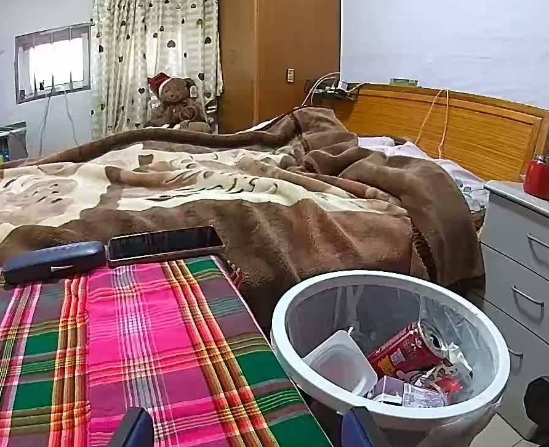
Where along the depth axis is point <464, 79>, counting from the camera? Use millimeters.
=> Approximately 1364 millimeters.
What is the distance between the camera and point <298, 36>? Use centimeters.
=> Approximately 208.2 centimeters.
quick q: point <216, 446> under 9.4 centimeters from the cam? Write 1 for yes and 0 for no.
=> 0
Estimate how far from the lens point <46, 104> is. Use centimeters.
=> Approximately 230.0 centimeters.
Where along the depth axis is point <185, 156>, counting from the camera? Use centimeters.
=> Approximately 149.6 centimeters.
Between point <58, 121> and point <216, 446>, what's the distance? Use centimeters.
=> Approximately 277.6 centimeters.
